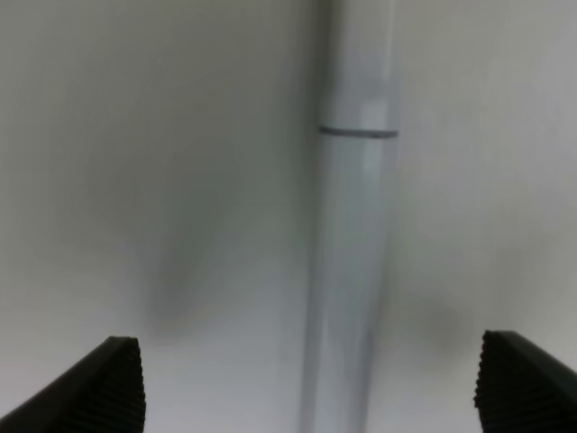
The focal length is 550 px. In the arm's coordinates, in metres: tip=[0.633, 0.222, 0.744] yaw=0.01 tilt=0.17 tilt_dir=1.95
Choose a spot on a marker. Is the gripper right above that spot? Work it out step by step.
Marker: pixel (352, 271)
Where the gripper would land: (308, 345)
Offset right in the picture ≈ 0.009 m
Offset up in the picture ≈ 0.019 m
Picture right, in the arm's axes = (cos(yaw), sin(yaw)) = (cos(0.01), sin(0.01)) = (1.000, 0.010)
Picture up, in the arm's axes = (-sin(yaw), cos(yaw)) = (-0.010, 1.000)
Move = offset right × picture right + offset up × picture up = 0.009 × (1.000, 0.010) + 0.019 × (-0.010, 1.000) = (0.009, 0.019) m
Goal = tip + move = (0.633, 0.222) + (0.009, 0.019) = (0.642, 0.241) m
Length of the move = √(0.009² + 0.019²) = 0.021 m
Lined up (within 0.02 m)? 0.021 ≥ 0.02, so no
